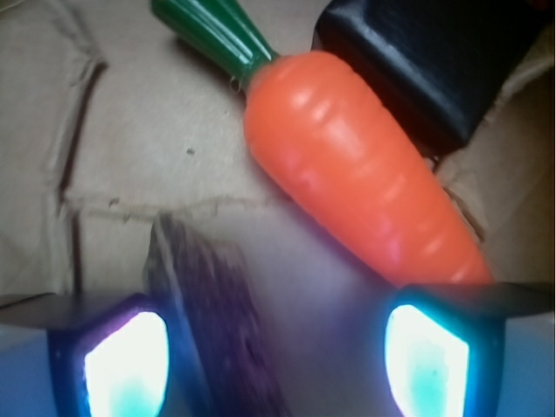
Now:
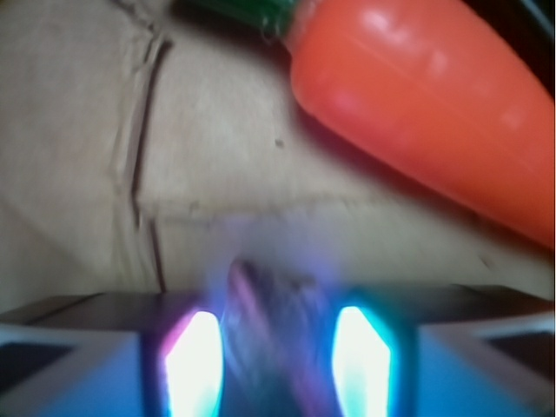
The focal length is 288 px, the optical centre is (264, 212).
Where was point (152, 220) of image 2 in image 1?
[76, 212]
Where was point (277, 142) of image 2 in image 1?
[189, 150]
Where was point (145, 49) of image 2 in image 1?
[82, 69]
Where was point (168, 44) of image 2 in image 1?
[104, 66]
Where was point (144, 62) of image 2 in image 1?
[80, 80]
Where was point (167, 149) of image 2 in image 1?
[95, 152]
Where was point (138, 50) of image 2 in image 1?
[79, 70]
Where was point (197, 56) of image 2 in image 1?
[127, 77]
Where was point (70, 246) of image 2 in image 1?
[9, 230]
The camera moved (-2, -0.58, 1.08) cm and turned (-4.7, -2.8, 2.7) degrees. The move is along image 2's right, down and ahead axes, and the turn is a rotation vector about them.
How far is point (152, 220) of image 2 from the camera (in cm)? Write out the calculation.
In image 1: (76, 212)
Lens distortion: too large to triangulate
Depth by eye ≈ 6.5 cm
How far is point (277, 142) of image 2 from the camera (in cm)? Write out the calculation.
In image 1: (189, 150)
Lens distortion: small
Corrected for the turn = (189, 150) rotated by (4.7, 2.8, -2.7) degrees = (199, 129)
Parallax in x = 199 − 277 = -78 px
Pixels from centre = 199 − 264 = -65 px
Depth = (focal length × move right − pixels from centre × move ahead) / parallax = (288 × (-2) − (-65) × 1.08) / (-78) = (-576 − (-70.2)) / (-78) = -505.8 / (-78) = 6.5 cm
